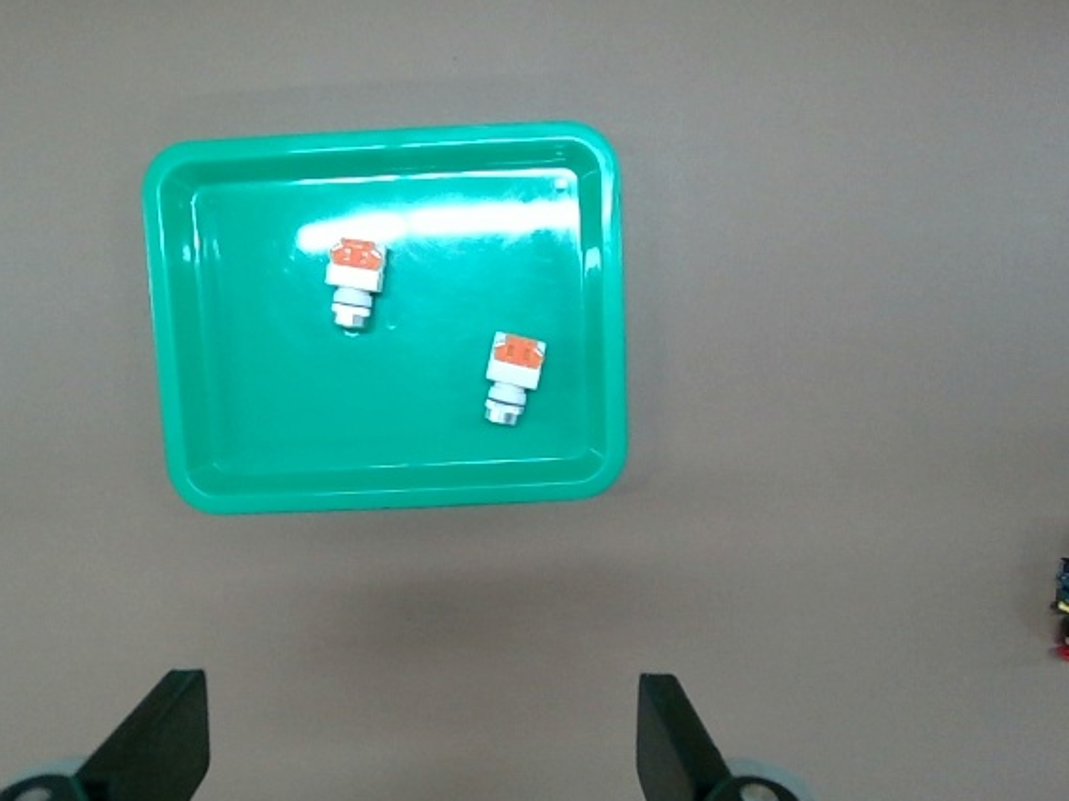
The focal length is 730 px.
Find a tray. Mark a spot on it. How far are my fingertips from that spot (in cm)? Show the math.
Where the fingertips would meet: at (425, 689), depth ≈ 16.4 cm
Tray: at (296, 413), depth ≈ 55.0 cm
Forward = object depth - fingertip depth = 55.0 - 16.4 = 38.6 cm
Right of the fingertips ≈ -12.1 cm
Down from the fingertips ≈ -6.2 cm
Straight-line distance = √(forward² + right² + down²) = √(38.6² + (-12.1)² + (-6.2)²) = 40.9 cm
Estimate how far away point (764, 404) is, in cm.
54.4
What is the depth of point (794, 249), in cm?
53.0
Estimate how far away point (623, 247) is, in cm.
53.2
